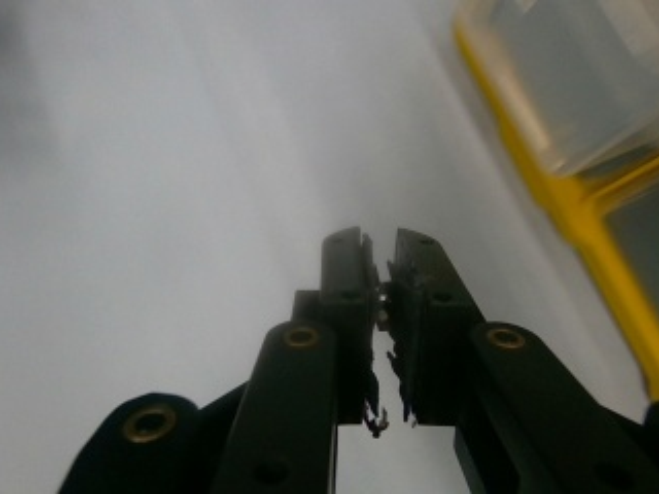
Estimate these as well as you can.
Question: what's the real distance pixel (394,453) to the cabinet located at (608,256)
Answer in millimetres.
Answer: Close to 158 millimetres.

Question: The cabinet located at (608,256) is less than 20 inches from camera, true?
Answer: Yes

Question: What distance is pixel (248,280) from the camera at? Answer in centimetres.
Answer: Depth: 25.9 centimetres.

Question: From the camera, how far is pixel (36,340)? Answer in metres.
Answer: The camera is 0.249 metres from pixel (36,340).

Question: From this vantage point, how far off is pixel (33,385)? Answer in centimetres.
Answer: About 24.4 centimetres from the camera.

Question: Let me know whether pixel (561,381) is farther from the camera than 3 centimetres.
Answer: Yes

